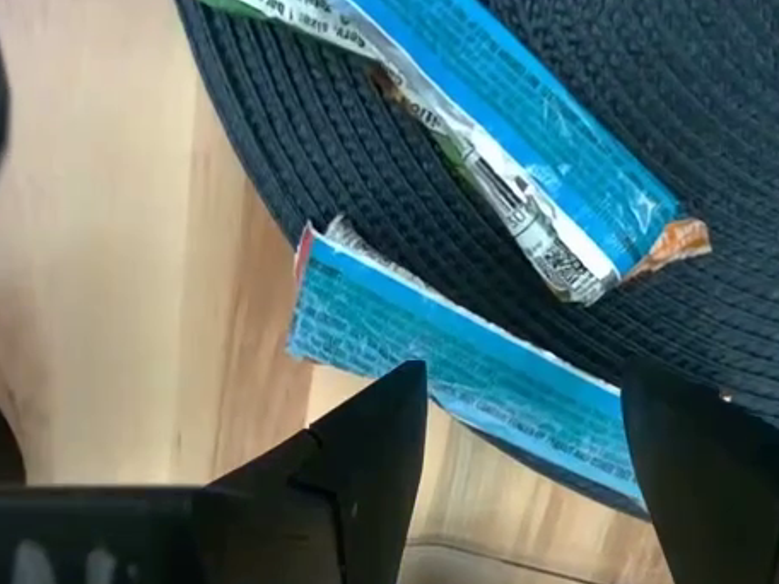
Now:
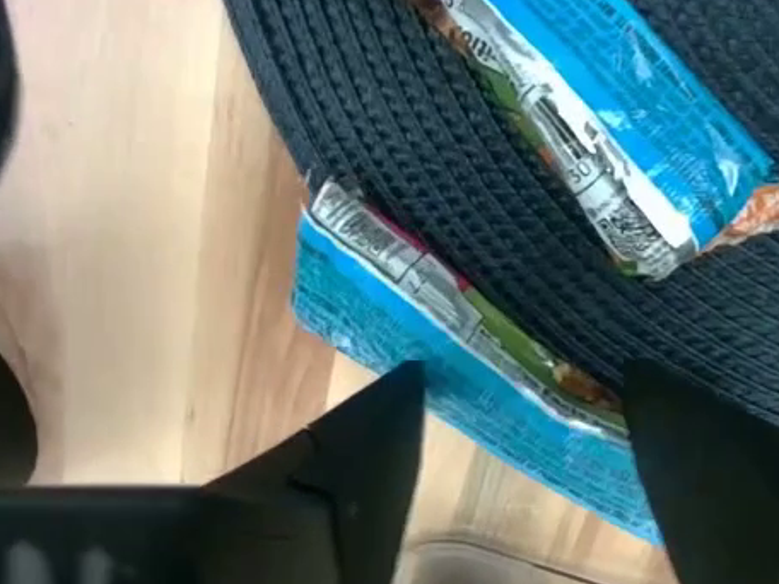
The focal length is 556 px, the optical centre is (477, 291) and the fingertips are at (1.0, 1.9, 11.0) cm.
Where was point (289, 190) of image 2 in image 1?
[263, 233]
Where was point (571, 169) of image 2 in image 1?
[508, 216]
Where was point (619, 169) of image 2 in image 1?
[548, 215]
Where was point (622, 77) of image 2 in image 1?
[548, 138]
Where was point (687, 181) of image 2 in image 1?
[607, 223]
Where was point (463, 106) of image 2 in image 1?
[417, 157]
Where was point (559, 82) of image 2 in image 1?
[494, 145]
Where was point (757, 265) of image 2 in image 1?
[676, 286]
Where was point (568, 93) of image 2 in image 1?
[501, 153]
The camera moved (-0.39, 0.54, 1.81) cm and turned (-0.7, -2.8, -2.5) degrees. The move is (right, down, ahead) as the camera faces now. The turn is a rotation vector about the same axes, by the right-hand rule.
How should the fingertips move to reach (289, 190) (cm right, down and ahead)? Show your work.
In image 1: (263, 233)
Lens distortion: small
With the camera's turn undone = (263, 233) rotated by (0.7, 2.8, 2.5) degrees = (296, 219)
Disparity in y = 219 - 190 = 29 px
Pixels from centre = 219 - 291 = -72 px
Depth = (focal length * move down - pixels from centre * move ahead) / disparity = (556 * 0.54 - (-72) * 1.81) / 29 = (300.24 - (-130.32)) / 29 = 430.56 / 29 = 14.8 cm
Right of the camera = (x - centre x) * depth / focal length = (289 - 477) * 14.8 / 556 = -5.0 cm
Down from the camera = (y - centre y) * depth / focal length = (190 - 291) * 14.8 / 556 = -2.7 cm
From the fingertips = (right, down, depth) - fingertips = (-5.0, -2.7, 14.8) - (1.0, 1.9, 11.0) = (-6.0, -4.6, 3.8) cm
Between the fingers? no
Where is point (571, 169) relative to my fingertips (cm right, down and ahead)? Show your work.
In image 1: (508, 216)
Lens distortion: small
With the camera's turn undone = (508, 216) rotated by (0.7, 2.8, 2.5) degrees = (539, 211)
Disparity in y = 211 - 169 = 42 px
Pixels from centre = 211 - 291 = -80 px
Depth = (focal length * move down - pixels from centre * move ahead) / disparity = (556 * 0.54 - (-80) * 1.81) / 42 = (300.24 - (-144.8)) / 42 = 445.04 / 42 = 10.6 cm
Right of the camera = (x - centre x) * depth / focal length = (571 - 477) * 10.6 / 556 = 1.8 cm
Down from the camera = (y - centre y) * depth / focal length = (169 - 291) * 10.6 / 556 = -2.3 cm
From the fingertips = (right, down, depth) - fingertips = (1.8, -2.3, 10.6) - (1.0, 1.9, 11.0) = (0.8, -4.2, -0.4) cm
Between the fingers? no
